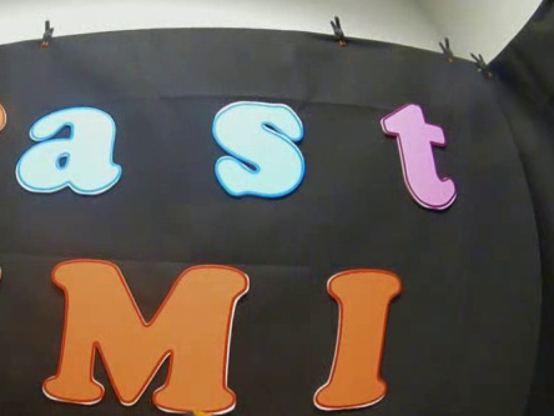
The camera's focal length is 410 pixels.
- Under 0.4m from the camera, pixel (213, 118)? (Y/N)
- N
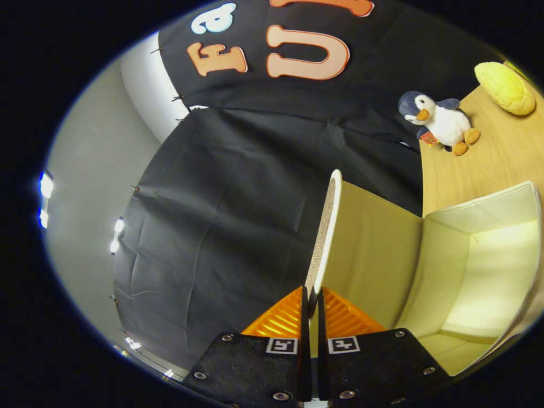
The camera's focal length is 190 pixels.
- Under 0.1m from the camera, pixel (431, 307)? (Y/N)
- N
